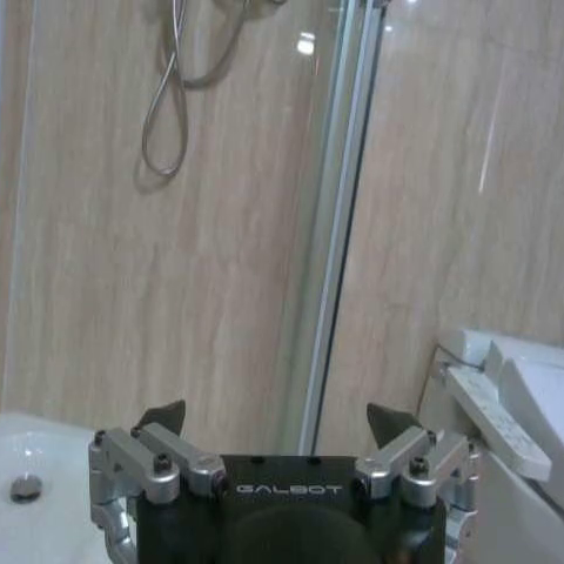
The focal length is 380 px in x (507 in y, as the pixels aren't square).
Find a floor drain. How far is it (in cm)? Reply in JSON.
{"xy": [26, 487], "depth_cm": 88.2}
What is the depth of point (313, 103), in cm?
103.5
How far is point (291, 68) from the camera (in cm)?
102.9
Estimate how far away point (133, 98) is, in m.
1.013
